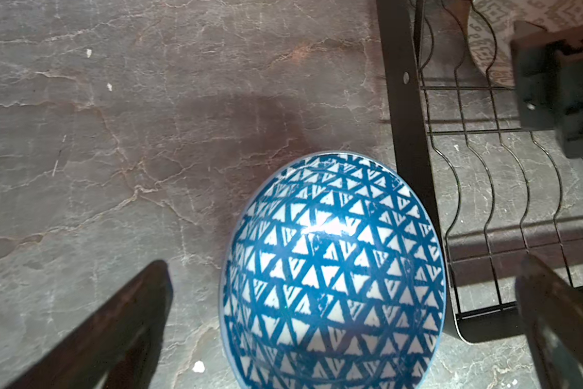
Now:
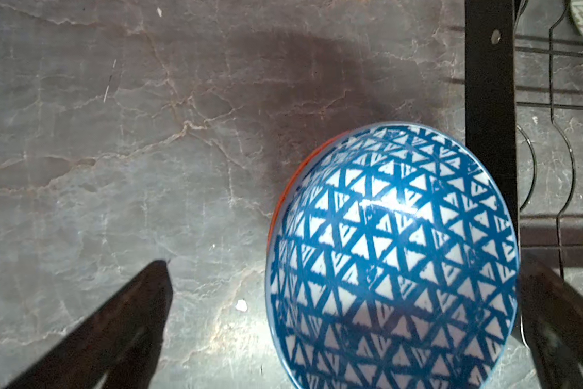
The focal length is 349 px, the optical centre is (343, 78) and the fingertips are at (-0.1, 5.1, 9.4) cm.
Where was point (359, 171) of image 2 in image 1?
[302, 205]
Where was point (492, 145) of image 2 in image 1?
[415, 168]
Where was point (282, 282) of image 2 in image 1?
[235, 310]
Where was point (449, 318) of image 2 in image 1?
[394, 327]
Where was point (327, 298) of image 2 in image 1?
[282, 330]
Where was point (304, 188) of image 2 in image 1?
[250, 218]
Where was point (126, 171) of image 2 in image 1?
[74, 243]
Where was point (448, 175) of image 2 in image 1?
[379, 195]
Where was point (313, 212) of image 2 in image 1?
[263, 247]
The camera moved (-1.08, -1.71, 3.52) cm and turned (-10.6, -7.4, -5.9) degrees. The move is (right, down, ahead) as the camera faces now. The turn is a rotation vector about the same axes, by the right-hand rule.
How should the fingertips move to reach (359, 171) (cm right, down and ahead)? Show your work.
In image 1: (302, 205)
Lens distortion: small, but non-square pixels can throw off triangulation
Depth by eye ≈ 19.2 cm
Right of the camera ≈ 0.8 cm
Down from the camera ≈ 4.8 cm
Offset = (right, down, depth) − fingertips = (0.8, 4.8, 19.2) − (-0.1, 5.1, 9.4) = (0.9, -0.3, 9.8) cm
Is that point where the fingertips would close? no
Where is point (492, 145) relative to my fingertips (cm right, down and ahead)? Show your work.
In image 1: (415, 168)
Lens distortion: small
With the camera's turn undone = (415, 168) rotated by (10.6, 7.4, 5.9) degrees = (454, 113)
Parallax in x = 454 − 492 = -38 px
Pixels from centre = 454 − 343 = 111 px
Depth = (focal length × move right − pixels from centre × move ahead) / parallax = (349 × (-1.08) − 111 × 3.52) / (-38) = (-376.92 − 390.72) / (-38) = -767.64 / (-38) = 20.2 cm
Right of the camera ≈ 8.6 cm
Down from the camera ≈ 3.6 cm
Offset = (right, down, depth) − fingertips = (8.6, 3.6, 20.2) − (-0.1, 5.1, 9.4) = (8.7, -1.5, 10.8) cm
Is that point where the fingertips would close? no
